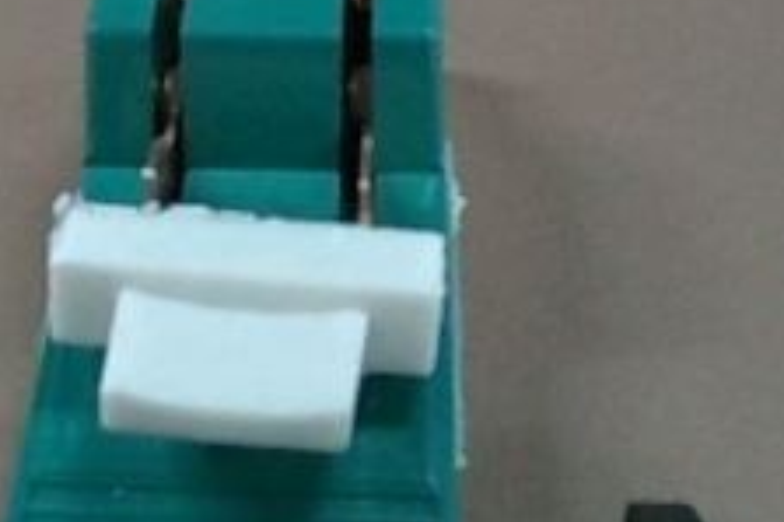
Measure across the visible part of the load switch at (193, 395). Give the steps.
Physical size ≈ 4.3 cm
Edges: (33, 395), (460, 395)
Apparent size = 460 − 33 = 427 px
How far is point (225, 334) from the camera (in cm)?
12.6
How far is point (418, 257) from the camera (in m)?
0.133
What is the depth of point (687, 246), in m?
0.192
